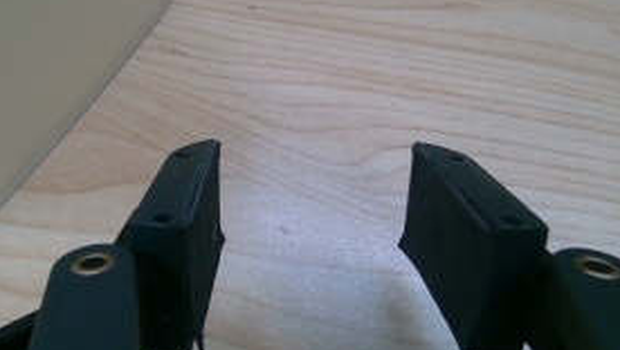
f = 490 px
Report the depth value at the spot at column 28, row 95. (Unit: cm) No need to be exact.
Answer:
Roughly 14 centimeters.
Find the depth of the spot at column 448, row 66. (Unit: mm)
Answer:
163 millimeters or so.
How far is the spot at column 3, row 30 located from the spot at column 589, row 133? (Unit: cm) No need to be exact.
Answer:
Around 17 centimeters.
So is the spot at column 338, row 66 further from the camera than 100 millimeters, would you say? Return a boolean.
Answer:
True
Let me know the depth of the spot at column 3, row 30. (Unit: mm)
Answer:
Depth: 121 millimeters.
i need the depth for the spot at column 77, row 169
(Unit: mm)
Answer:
Somewhere near 147 millimeters.
